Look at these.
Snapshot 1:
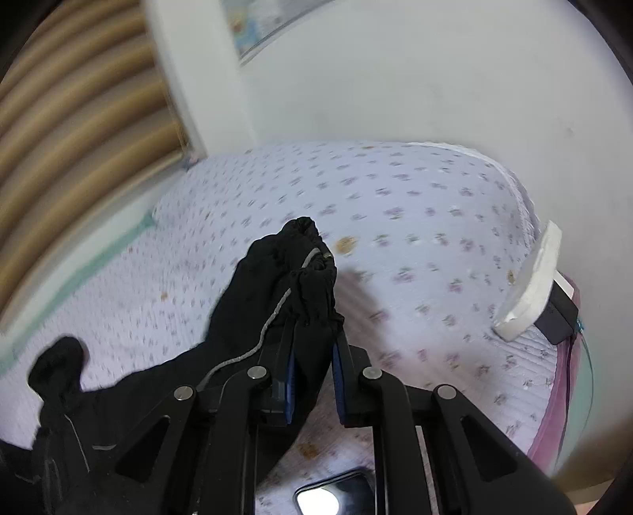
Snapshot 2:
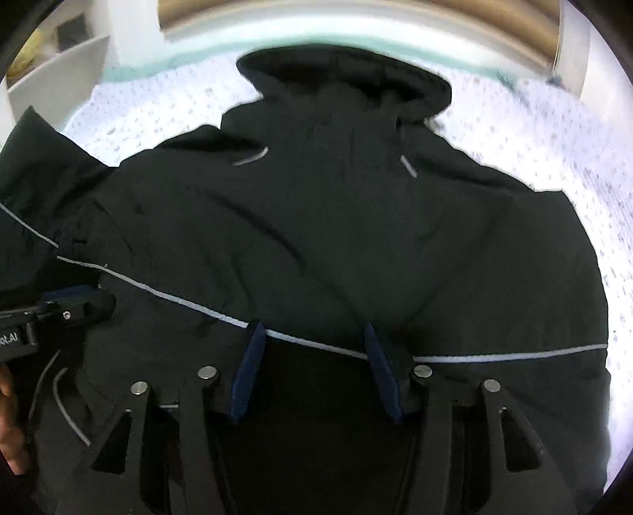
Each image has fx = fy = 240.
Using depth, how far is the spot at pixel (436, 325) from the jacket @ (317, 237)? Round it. 3 inches
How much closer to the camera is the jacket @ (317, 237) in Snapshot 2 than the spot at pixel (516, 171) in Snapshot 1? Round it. 5 inches
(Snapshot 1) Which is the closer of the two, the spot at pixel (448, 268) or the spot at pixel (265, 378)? the spot at pixel (265, 378)
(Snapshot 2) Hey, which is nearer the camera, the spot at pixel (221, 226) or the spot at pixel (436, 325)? the spot at pixel (436, 325)
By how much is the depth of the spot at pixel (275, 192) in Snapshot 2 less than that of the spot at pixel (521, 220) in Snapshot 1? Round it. 3 inches
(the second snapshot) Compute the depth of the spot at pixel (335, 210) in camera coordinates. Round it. 6 inches
